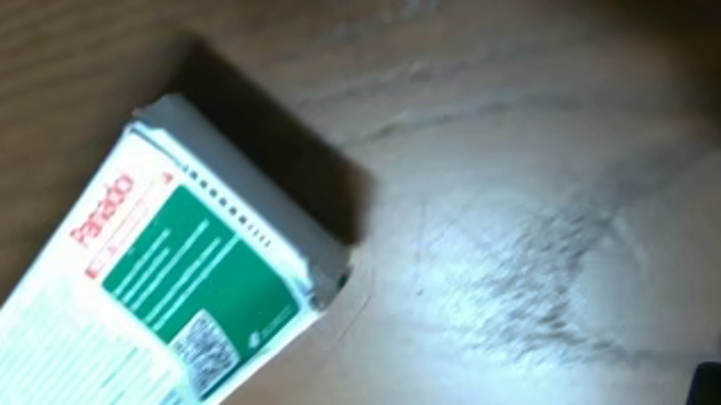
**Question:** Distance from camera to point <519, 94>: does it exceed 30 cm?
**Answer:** No.

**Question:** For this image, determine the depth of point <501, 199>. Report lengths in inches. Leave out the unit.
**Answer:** 5.8

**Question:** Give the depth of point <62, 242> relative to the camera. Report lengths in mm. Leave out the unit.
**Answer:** 149

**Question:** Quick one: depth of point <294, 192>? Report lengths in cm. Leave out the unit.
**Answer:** 15.7

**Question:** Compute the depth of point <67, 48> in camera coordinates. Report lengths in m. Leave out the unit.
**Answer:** 0.157

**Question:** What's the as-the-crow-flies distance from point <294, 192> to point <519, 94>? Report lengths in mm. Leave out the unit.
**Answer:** 50

